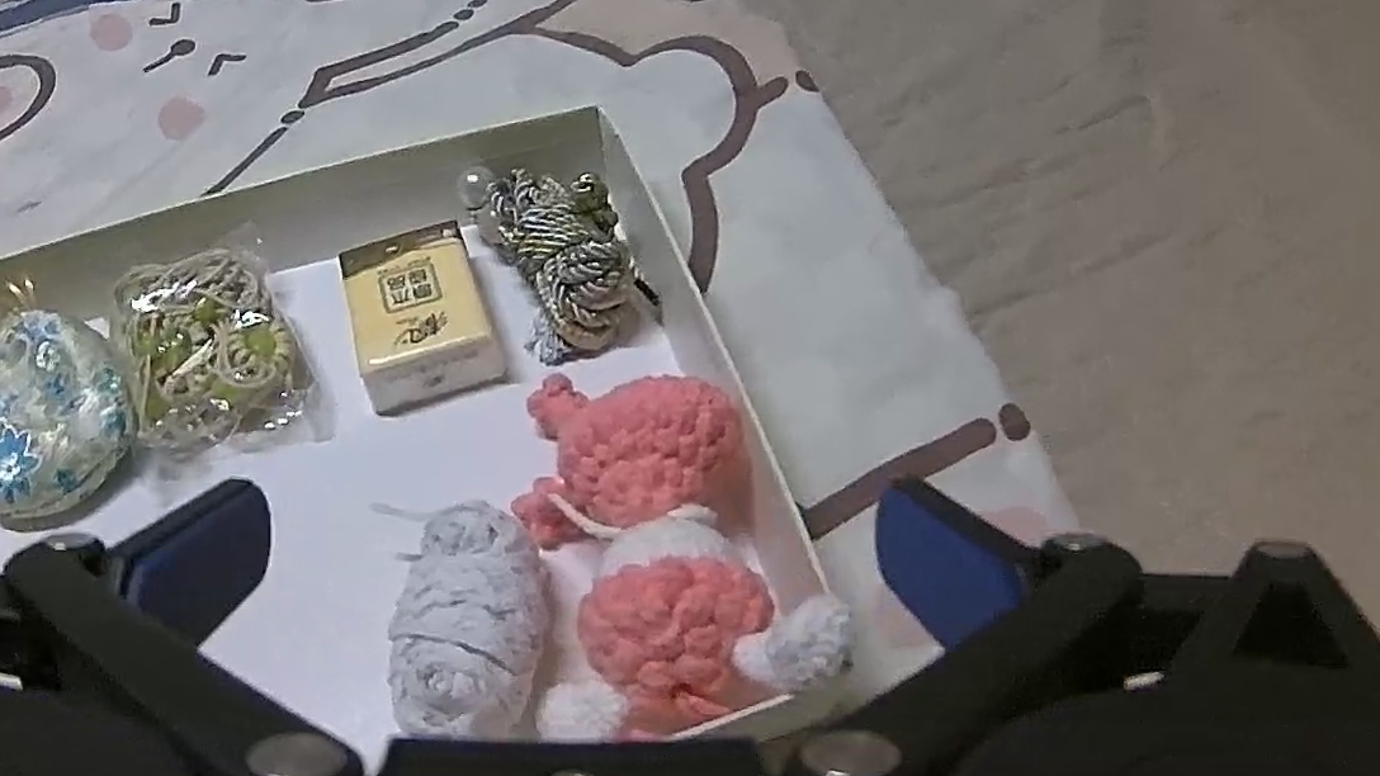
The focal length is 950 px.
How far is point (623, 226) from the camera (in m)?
0.41
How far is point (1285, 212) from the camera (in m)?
0.41
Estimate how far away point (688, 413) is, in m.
0.29
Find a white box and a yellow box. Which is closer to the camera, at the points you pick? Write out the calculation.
White box: at (303, 640), depth ≈ 29.9 cm
Yellow box: at (423, 332), depth ≈ 35.7 cm
Compare the depths: 29.9 < 35.7
Closer: white box
